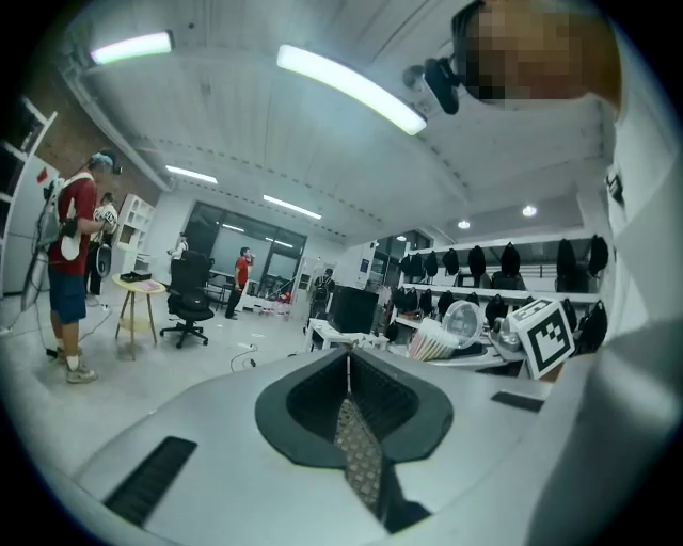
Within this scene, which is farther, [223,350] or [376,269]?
[376,269]

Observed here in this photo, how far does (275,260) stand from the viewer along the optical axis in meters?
4.466

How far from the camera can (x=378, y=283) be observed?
18.475 ft

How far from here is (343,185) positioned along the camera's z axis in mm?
2503

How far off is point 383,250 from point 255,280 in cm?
439.8

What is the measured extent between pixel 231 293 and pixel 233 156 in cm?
261.7

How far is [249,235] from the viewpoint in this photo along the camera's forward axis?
4146mm

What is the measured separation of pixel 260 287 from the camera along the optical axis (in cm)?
422.8

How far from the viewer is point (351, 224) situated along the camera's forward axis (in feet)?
13.038

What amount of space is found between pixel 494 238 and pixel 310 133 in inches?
203.65

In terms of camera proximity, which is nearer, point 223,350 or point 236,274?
point 223,350

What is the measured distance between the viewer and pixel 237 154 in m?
2.040

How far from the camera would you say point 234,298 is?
2910mm

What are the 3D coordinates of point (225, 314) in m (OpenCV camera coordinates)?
(-2.502, 0.913, 2.854)

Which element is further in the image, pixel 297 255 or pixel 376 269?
pixel 376 269

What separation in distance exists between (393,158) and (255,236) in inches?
160.17

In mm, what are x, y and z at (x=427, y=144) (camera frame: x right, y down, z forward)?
(876, -1354, 1352)
